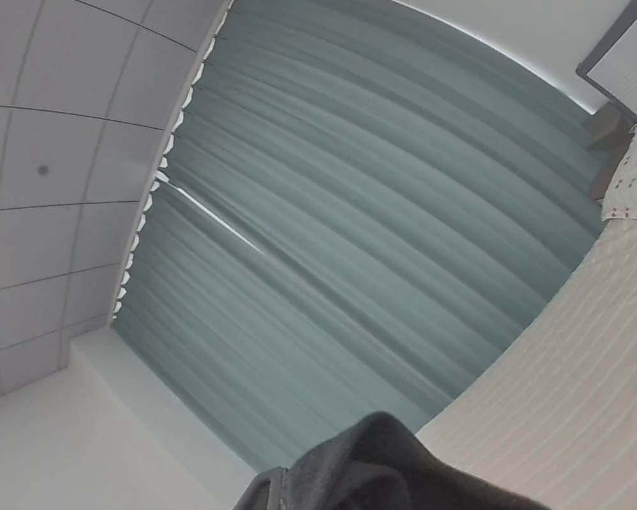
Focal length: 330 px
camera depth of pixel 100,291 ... 2.6m
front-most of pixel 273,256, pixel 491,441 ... Pixel 491,441
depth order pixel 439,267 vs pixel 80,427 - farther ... Pixel 80,427
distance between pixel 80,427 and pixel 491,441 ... 3.0m
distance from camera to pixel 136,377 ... 2.6m
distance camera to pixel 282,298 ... 2.1m
